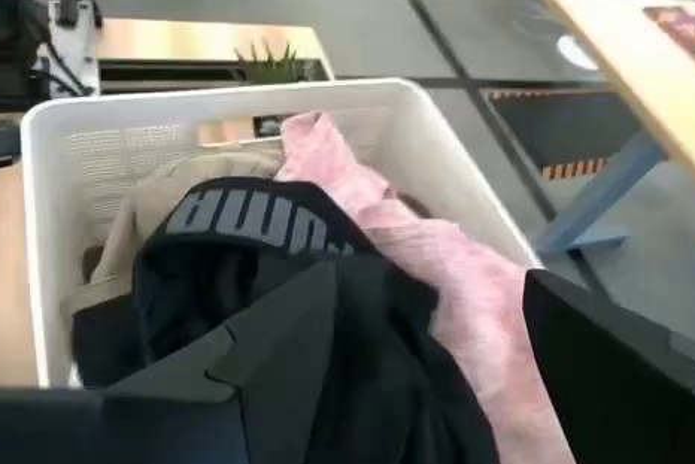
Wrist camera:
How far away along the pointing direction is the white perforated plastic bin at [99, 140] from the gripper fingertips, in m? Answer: 0.245 m
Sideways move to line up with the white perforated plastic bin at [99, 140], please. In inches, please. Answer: left: 8.4 in
